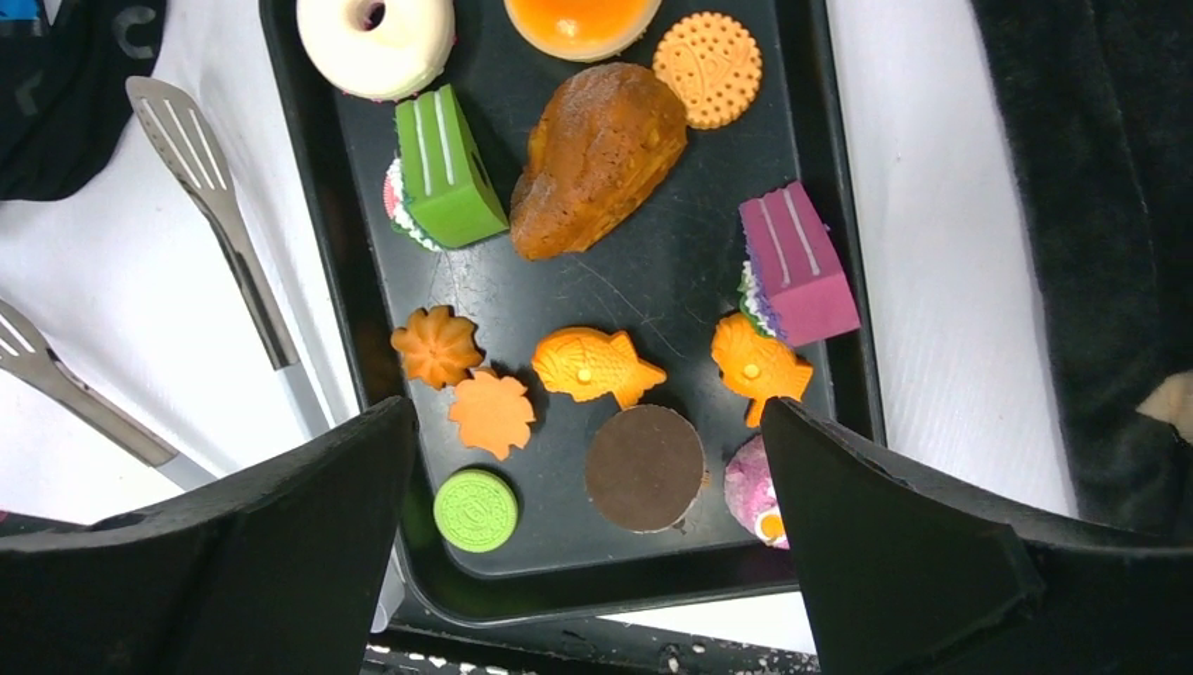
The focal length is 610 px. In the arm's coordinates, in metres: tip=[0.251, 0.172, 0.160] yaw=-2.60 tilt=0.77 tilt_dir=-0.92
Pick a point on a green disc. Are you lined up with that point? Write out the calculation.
Green disc: pixel (476, 509)
Spot straight below the gripper: (621, 338)
Offset right in the picture ≈ -0.076 m
Offset up in the picture ≈ -0.091 m
Picture right, in the arm's axes = (cos(yaw), sin(yaw)) = (cos(-2.60), sin(-2.60)) = (-0.857, -0.516)
Picture up, in the arm's axes = (-sin(yaw), cos(yaw)) = (0.516, -0.857)
Move = offset right × picture right + offset up × picture up = -0.076 × (-0.857, -0.516) + (-0.091) × (0.516, -0.857) = (0.018, 0.117) m
Goal = tip + move = (0.251, 0.172) + (0.018, 0.117) = (0.269, 0.289) m
Length of the move = √(0.018² + 0.117²) = 0.118 m
Lined up (within 0.02 m)? 0.118 ≥ 0.02, so no
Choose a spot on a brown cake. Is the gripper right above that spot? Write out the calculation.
Brown cake: pixel (598, 141)
Spot straight below the gripper: (621, 338)
Offset right in the picture ≈ -0.008 m
Offset up in the picture ≈ 0.087 m
Picture right, in the arm's axes = (cos(yaw), sin(yaw)) = (cos(-2.60), sin(-2.60)) = (-0.857, -0.516)
Picture up, in the arm's axes = (-sin(yaw), cos(yaw)) = (0.516, -0.857)
Move = offset right × picture right + offset up × picture up = -0.008 × (-0.857, -0.516) + 0.087 × (0.516, -0.857) = (0.052, -0.070) m
Goal = tip + move = (0.251, 0.172) + (0.052, -0.070) = (0.303, 0.102) m
Length of the move = √(0.052² + (-0.070)²) = 0.087 m
Lined up (within 0.02 m)? 0.087 ≥ 0.02, so no
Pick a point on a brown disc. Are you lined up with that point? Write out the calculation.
Brown disc: pixel (645, 467)
Spot straight below the gripper: (621, 338)
Offset right in the picture ≈ 0.012 m
Offset up in the picture ≈ -0.056 m
Picture right, in the arm's axes = (cos(yaw), sin(yaw)) = (cos(-2.60), sin(-2.60)) = (-0.857, -0.516)
Picture up, in the arm's axes = (-sin(yaw), cos(yaw)) = (0.516, -0.857)
Move = offset right × picture right + offset up × picture up = 0.012 × (-0.857, -0.516) + (-0.056) × (0.516, -0.857) = (-0.039, 0.042) m
Goal = tip + move = (0.251, 0.172) + (-0.039, 0.042) = (0.212, 0.214) m
Length of the move = √((-0.039)² + 0.042²) = 0.057 m
Lined up (within 0.02 m)? 0.057 ≥ 0.02, so no
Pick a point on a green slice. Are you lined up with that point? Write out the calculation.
Green slice: pixel (448, 169)
Spot straight below the gripper: (621, 338)
Offset right in the picture ≈ -0.070 m
Offset up in the picture ≈ 0.074 m
Picture right, in the arm's axes = (cos(yaw), sin(yaw)) = (cos(-2.60), sin(-2.60)) = (-0.857, -0.516)
Picture up, in the arm's axes = (-sin(yaw), cos(yaw)) = (0.516, -0.857)
Move = offset right × picture right + offset up × picture up = -0.070 × (-0.857, -0.516) + 0.074 × (0.516, -0.857) = (0.098, -0.027) m
Goal = tip + move = (0.251, 0.172) + (0.098, -0.027) = (0.349, 0.145) m
Length of the move = √(0.098² + (-0.027)²) = 0.102 m
Lined up (within 0.02 m)? 0.102 ≥ 0.02, so no
